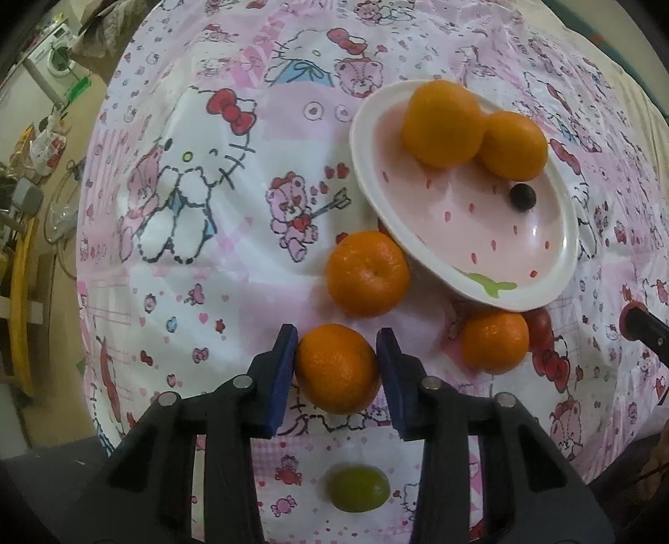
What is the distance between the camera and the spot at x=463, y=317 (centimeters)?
14.3cm.

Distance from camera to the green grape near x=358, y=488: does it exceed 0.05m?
Yes.

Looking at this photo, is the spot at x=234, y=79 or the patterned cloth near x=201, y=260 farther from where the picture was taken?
My answer is the spot at x=234, y=79.

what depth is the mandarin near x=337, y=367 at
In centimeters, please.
It's about 9.7cm away.

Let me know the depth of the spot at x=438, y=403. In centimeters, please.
The camera is 6.5cm from the spot at x=438, y=403.

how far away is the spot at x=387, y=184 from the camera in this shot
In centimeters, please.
Somewhere near 15.2cm.

